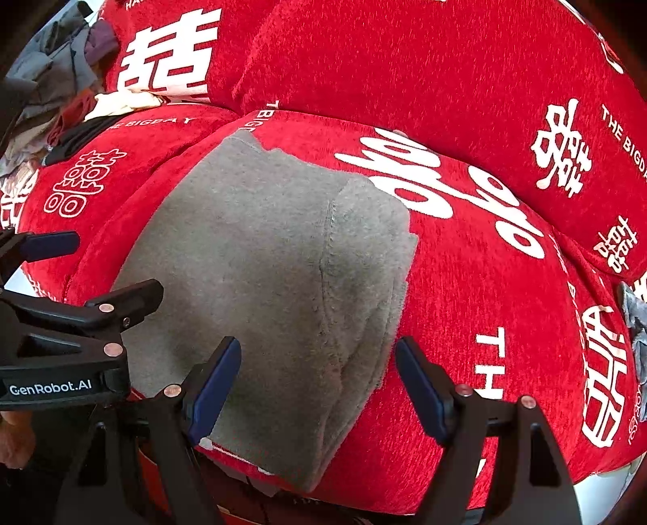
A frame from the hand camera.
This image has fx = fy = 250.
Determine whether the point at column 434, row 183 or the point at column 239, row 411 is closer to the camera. the point at column 239, row 411
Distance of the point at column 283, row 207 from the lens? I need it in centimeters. about 19.7cm
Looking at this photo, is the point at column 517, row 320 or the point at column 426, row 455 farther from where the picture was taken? the point at column 517, row 320
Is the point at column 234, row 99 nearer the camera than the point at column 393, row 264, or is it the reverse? the point at column 393, row 264
